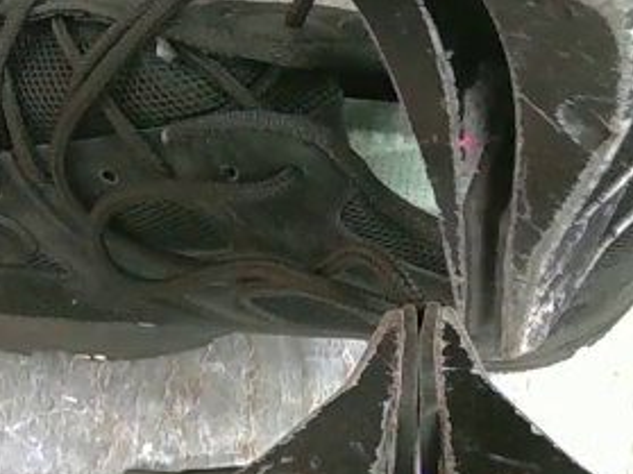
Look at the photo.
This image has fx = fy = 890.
the point at (225, 300) distance from viewpoint	0.24 metres
the point at (214, 345) depth (from camera)	0.29 metres
closer to camera (the point at (12, 377) vs the point at (318, 320))	the point at (318, 320)
the point at (94, 450) distance from lens	0.29 metres
estimated depth of the point at (296, 375)	0.30 metres
the point at (191, 420) camera range	0.29 metres
